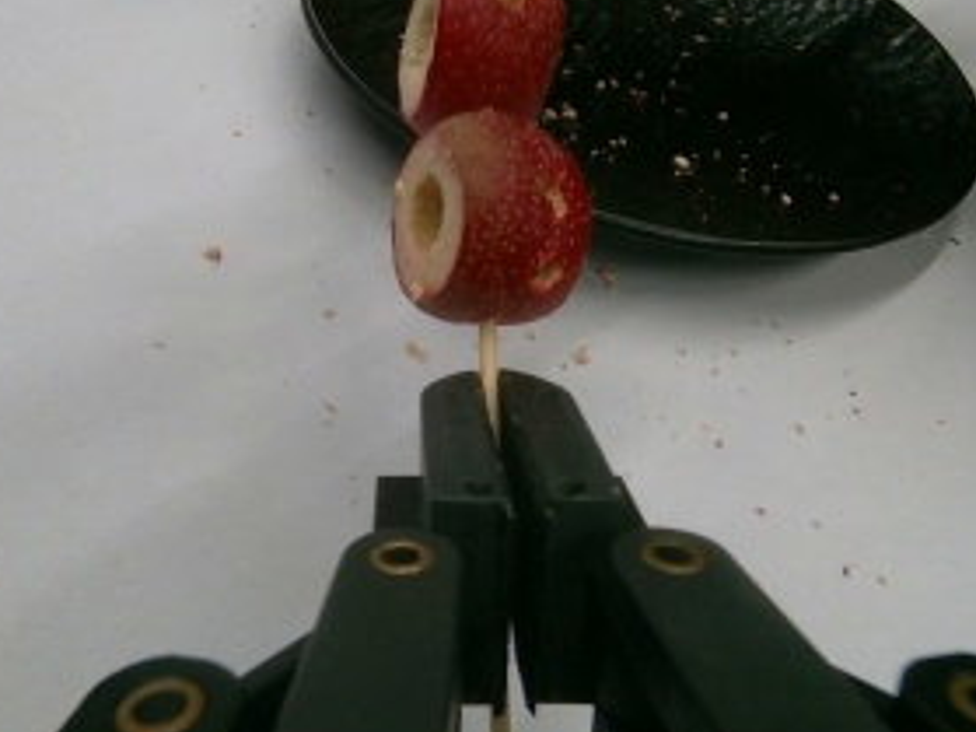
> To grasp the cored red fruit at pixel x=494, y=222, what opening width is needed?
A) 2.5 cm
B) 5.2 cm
A
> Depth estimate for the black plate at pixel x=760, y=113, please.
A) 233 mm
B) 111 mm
A
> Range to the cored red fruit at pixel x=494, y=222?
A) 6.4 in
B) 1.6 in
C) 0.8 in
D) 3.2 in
D
